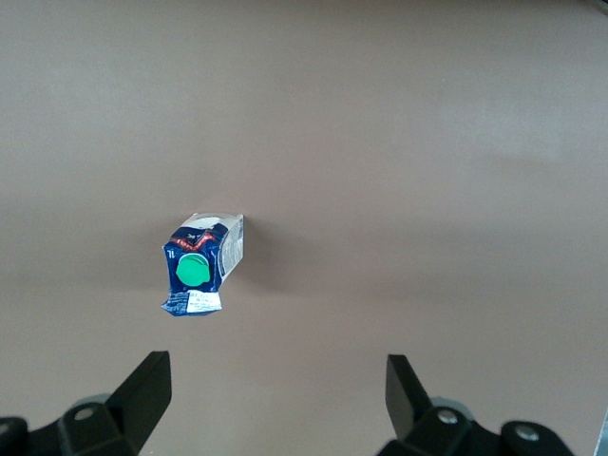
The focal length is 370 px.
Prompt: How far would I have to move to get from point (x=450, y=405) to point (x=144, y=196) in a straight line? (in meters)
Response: Approx. 0.625 metres

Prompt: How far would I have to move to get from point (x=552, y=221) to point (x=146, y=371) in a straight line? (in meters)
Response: Approx. 0.641 metres

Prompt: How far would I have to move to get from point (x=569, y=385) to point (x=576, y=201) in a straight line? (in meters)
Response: Approx. 0.335 metres

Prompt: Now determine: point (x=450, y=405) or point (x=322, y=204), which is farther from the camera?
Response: Point (x=450, y=405)

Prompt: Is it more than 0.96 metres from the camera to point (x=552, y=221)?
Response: No

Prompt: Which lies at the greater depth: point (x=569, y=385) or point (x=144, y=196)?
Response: Point (x=569, y=385)

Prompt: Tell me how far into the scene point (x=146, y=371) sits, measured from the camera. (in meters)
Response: Approx. 0.130 metres

